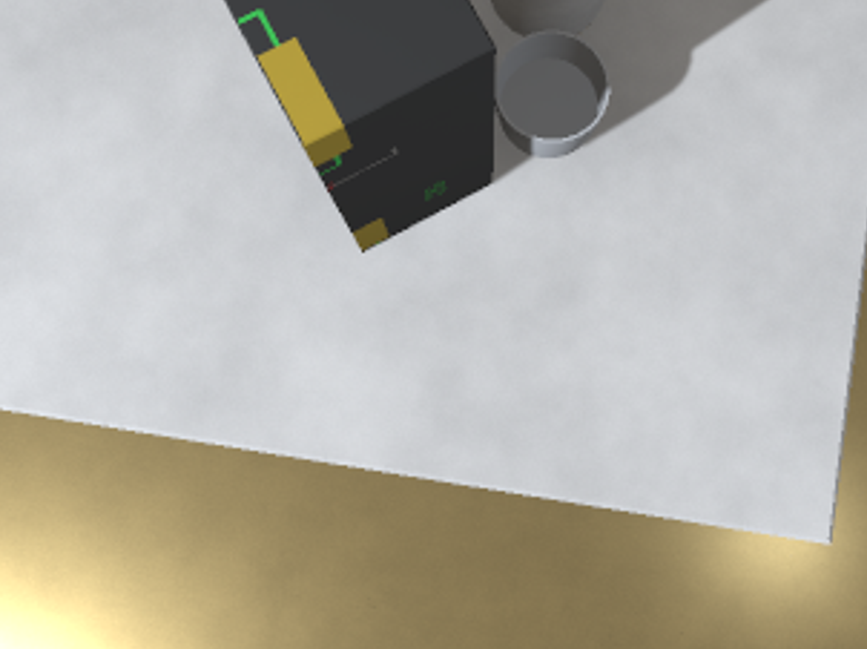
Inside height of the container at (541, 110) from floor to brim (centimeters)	3.1
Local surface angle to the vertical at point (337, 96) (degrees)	90
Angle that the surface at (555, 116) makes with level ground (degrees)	0
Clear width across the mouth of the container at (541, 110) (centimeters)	4.6
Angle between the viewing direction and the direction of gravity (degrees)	6
